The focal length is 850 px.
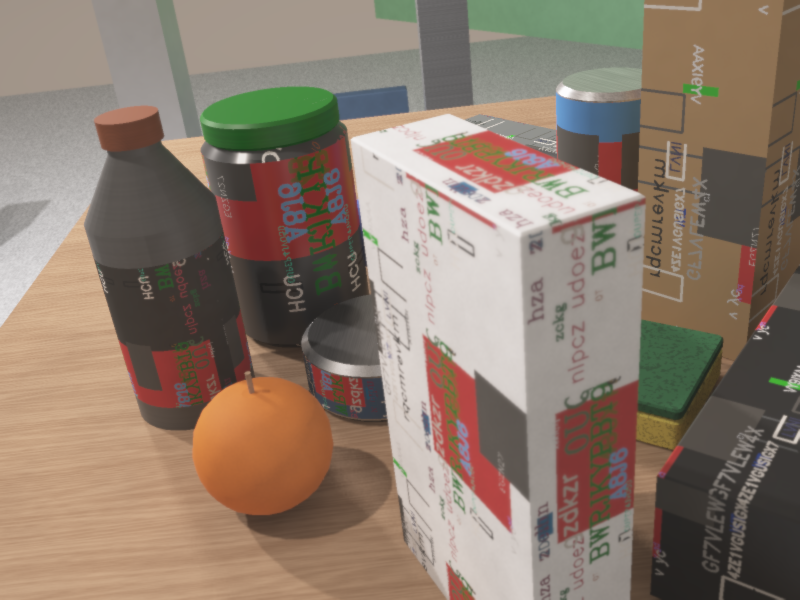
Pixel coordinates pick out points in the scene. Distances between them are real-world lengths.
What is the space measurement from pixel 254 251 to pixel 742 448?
28.3cm

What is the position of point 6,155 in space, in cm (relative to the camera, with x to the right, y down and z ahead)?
(-175.5, -64.5, 377.8)

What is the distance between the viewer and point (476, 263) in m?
0.22

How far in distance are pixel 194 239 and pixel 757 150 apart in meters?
0.27

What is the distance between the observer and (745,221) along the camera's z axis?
41.8cm

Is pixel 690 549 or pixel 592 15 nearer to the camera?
pixel 690 549

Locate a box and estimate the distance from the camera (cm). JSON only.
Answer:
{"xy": [505, 358], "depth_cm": 22.4}

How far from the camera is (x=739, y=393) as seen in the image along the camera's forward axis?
0.33 m

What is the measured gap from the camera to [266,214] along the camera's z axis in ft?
1.53

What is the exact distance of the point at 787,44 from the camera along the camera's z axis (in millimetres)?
378

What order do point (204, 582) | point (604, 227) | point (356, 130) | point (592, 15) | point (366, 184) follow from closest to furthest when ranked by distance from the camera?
1. point (604, 227)
2. point (366, 184)
3. point (204, 582)
4. point (356, 130)
5. point (592, 15)

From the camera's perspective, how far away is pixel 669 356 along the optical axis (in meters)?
0.42

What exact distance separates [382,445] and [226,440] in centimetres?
9.3

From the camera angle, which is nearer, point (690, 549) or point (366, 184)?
point (366, 184)

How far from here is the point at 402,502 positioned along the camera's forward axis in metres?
0.35

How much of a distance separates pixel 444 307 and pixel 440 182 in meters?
0.04

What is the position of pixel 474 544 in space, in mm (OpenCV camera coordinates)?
(25, 83, 287)

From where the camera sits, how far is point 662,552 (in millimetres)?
311
